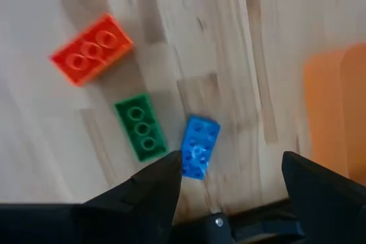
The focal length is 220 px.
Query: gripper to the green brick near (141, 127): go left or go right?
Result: left
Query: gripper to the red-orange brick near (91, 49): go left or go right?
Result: left
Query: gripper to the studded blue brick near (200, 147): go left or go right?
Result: left
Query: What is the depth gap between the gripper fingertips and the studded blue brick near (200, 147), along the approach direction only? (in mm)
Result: 115 mm
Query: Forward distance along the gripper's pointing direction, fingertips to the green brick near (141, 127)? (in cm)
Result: 10.6 cm
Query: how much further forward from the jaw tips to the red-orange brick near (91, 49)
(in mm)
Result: 104 mm
